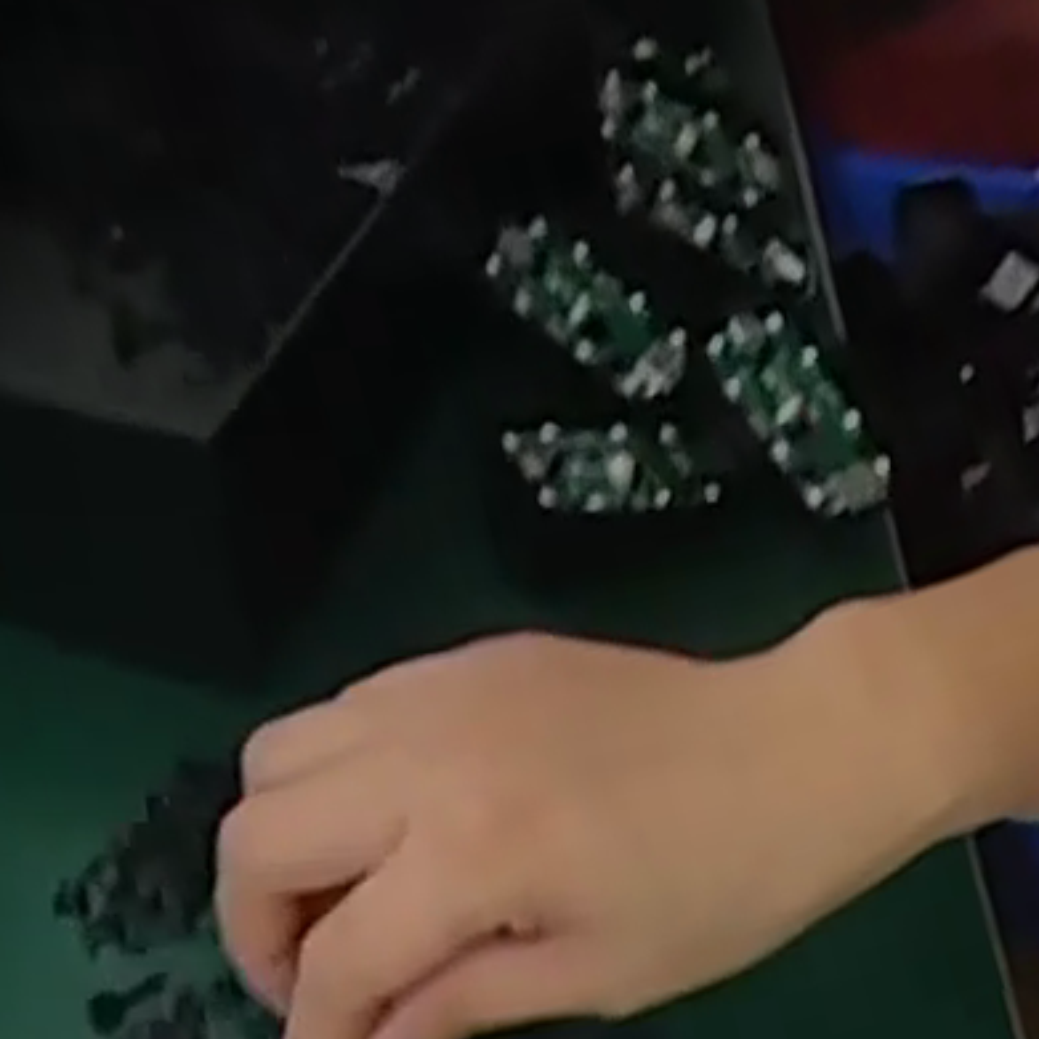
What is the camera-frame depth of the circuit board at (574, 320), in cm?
52.3
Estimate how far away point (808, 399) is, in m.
0.502
